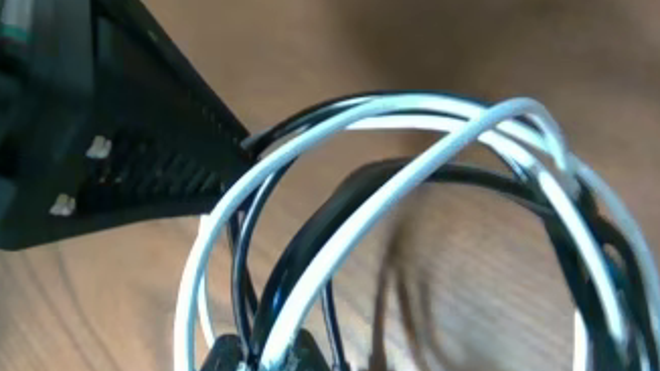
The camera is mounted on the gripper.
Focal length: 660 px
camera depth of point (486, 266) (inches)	10.0
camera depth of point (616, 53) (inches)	9.8
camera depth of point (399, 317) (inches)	10.4
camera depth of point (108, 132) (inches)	5.7
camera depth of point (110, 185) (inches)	6.7
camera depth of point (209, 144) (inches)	6.9
